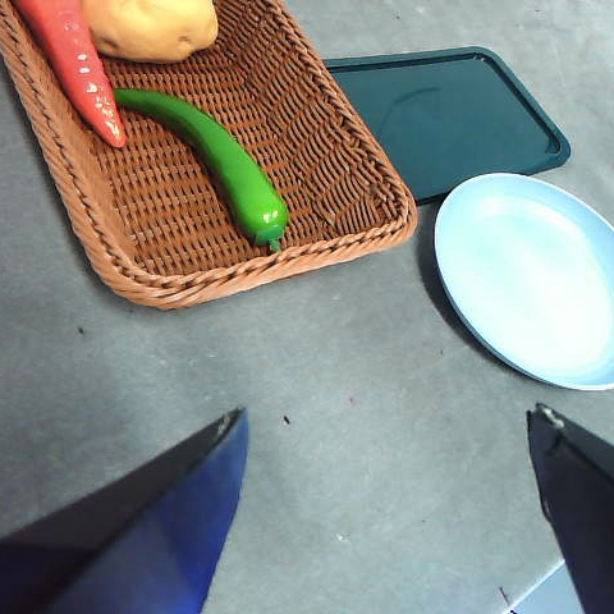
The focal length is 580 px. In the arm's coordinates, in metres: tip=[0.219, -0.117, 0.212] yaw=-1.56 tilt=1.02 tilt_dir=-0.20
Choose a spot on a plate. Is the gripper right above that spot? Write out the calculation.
Plate: pixel (548, 282)
Where the gripper would land: (262, 588)
Gap right in the image ≈ 0.204 m
Gap up in the image ≈ 0.238 m
Image right, in the arm's axes = (cos(yaw), sin(yaw)) = (cos(-1.56), sin(-1.56)) = (0.011, -1.000)
Image up, in the arm's axes = (-sin(yaw), cos(yaw)) = (1.000, 0.011)
Move = gap right × image right + gap up × image up = 0.204 × (0.011, -1.000) + 0.238 × (1.000, 0.011) = (0.240, -0.201) m
Target = tip + move = (0.219, -0.117) + (0.240, -0.201) = (0.459, -0.318) m
Distance to move = √(0.240² + (-0.201)²) = 0.313 m
Lined up (within 0.02 m)? 0.313 ≥ 0.02, so no
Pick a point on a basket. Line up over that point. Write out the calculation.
Basket: pixel (342, 243)
Where the gripper would land: (262, 588)
Gap right in the image ≈ 0.016 m
Gap up in the image ≈ 0.172 m
Image right, in the arm's axes = (cos(yaw), sin(yaw)) = (cos(-1.56), sin(-1.56)) = (0.011, -1.000)
Image up, in the arm's axes = (-sin(yaw), cos(yaw)) = (1.000, 0.011)
Move = gap right × image right + gap up × image up = 0.016 × (0.011, -1.000) + 0.172 × (1.000, 0.011) = (0.172, -0.014) m
Target = tip + move = (0.219, -0.117) + (0.172, -0.014) = (0.391, -0.131) m
Distance to move = √(0.172² + (-0.014)²) = 0.173 m
Lined up before the move (within 0.02 m)? 0.173 ≥ 0.02, so no
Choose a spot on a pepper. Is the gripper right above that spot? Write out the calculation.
Pepper: pixel (214, 155)
Where the gripper would land: (262, 588)
Gap right in the image ≈ -0.066 m
Gap up in the image ≈ 0.240 m
Image right, in the arm's axes = (cos(yaw), sin(yaw)) = (cos(-1.56), sin(-1.56)) = (0.011, -1.000)
Image up, in the arm's axes = (-sin(yaw), cos(yaw)) = (1.000, 0.011)
Move = gap right × image right + gap up × image up = -0.066 × (0.011, -1.000) + 0.240 × (1.000, 0.011) = (0.239, 0.069) m
Target = tip + move = (0.219, -0.117) + (0.239, 0.069) = (0.458, -0.048) m
Distance to move = √(0.239² + 0.069²) = 0.249 m
Lined up (within 0.02 m)? 0.249 ≥ 0.02, so no
